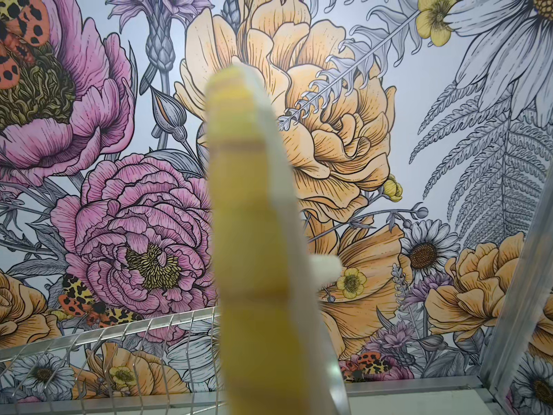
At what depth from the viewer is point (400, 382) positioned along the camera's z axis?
0.51 m

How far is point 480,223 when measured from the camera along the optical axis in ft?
1.31

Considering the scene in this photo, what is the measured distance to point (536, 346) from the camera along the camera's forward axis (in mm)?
413

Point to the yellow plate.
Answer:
(257,251)

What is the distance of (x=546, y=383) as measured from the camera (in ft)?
1.31

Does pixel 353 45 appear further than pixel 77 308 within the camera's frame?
No

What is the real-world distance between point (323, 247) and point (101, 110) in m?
0.40

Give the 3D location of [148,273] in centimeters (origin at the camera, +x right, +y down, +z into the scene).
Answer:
(-23.1, 11.4, 43.7)

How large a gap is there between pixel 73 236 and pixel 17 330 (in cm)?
24.5

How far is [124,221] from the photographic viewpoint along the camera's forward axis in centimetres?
41.0

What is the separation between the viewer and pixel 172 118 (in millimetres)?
365

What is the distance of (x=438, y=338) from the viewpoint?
484 mm

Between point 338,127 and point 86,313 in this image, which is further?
point 86,313

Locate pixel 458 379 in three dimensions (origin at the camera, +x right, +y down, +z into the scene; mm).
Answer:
(432, 381, 505)

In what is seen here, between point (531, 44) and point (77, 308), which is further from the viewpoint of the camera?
point (77, 308)

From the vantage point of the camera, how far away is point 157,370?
512mm

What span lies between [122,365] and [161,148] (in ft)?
1.47

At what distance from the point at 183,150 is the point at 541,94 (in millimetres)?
561
